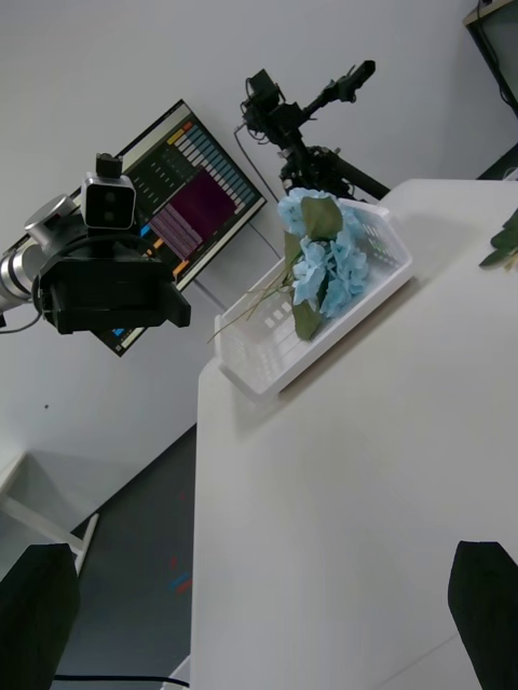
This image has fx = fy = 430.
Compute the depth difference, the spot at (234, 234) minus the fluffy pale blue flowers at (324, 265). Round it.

1.4 m.

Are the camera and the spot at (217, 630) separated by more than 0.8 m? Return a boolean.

False

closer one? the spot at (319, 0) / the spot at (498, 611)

The spot at (498, 611).

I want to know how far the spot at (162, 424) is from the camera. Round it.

2.8 m.

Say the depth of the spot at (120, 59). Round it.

2.0 m.

